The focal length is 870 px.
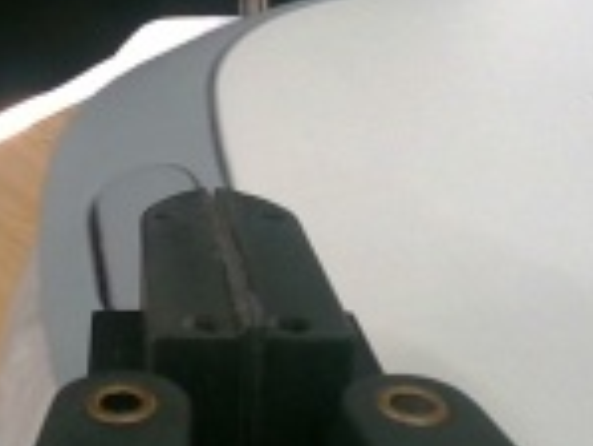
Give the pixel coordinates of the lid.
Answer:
(591, 256)

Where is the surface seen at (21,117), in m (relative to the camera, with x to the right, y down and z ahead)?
(-0.510, -0.197, 1.551)

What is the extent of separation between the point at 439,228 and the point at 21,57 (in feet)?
4.879

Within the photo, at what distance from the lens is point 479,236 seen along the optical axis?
0.153m

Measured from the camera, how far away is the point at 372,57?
20.4 centimetres

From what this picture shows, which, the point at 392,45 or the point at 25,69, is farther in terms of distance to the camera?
the point at 25,69

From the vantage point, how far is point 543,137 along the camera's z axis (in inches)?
6.97

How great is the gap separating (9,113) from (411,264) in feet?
4.974

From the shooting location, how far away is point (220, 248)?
3.77 inches

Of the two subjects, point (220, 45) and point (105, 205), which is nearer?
point (105, 205)

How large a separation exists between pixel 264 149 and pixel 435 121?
3.5 centimetres

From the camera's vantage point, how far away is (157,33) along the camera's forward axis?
5.664ft

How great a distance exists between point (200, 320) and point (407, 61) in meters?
0.134

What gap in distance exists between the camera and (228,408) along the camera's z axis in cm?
8.0

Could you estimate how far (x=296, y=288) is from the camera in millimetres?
87

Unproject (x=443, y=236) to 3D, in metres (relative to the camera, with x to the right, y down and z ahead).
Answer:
(0.024, 0.002, 0.153)

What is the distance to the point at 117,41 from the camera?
169.5 centimetres

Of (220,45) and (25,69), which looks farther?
(25,69)
